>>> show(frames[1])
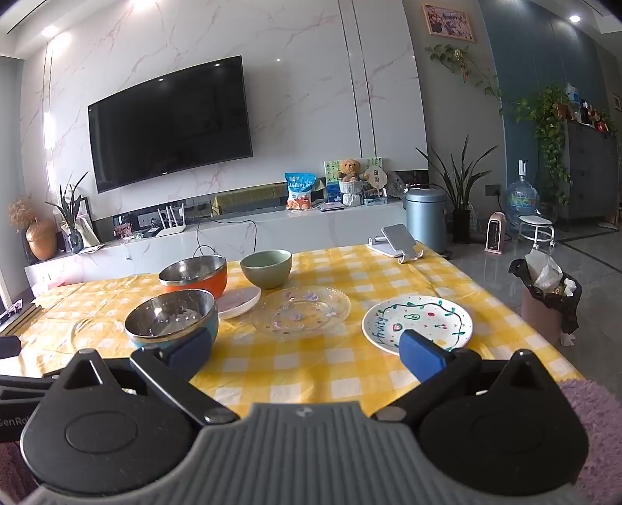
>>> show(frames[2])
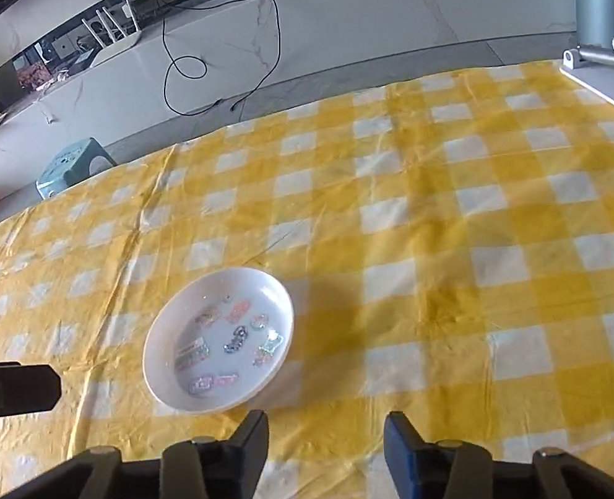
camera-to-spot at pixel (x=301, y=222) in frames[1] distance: 1.70 metres.
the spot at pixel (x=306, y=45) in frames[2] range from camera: 1.34 metres.
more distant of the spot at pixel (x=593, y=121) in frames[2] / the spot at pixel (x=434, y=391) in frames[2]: The spot at pixel (x=593, y=121) in frames[2].
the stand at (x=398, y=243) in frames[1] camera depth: 0.59 metres.
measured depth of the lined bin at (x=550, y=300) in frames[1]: 0.62 metres.
